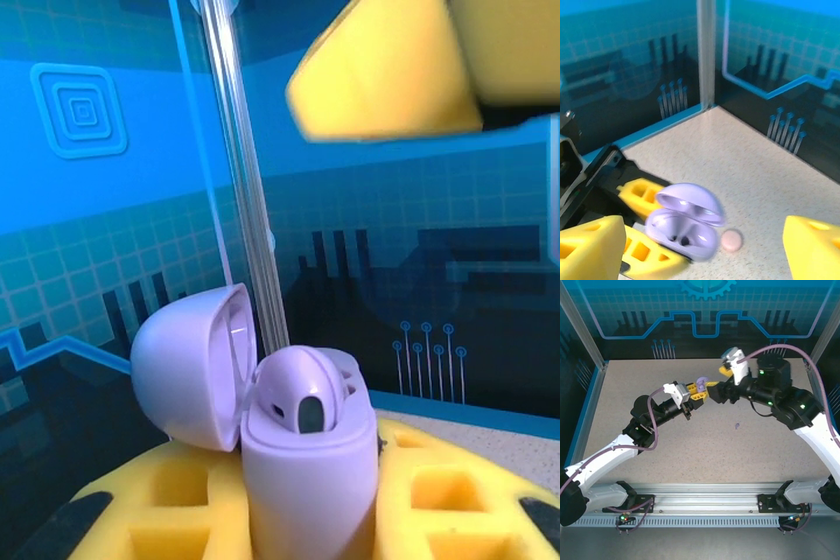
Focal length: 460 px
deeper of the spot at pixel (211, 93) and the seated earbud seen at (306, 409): The spot at pixel (211, 93).
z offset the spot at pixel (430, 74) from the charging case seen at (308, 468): 7.0 cm.
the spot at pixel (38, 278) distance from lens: 57.1 cm.
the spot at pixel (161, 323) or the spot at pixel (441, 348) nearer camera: The spot at pixel (161, 323).
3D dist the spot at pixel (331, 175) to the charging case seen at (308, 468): 73.4 cm.
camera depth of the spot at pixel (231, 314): 8.4 cm.
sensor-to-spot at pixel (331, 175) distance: 75.9 cm.
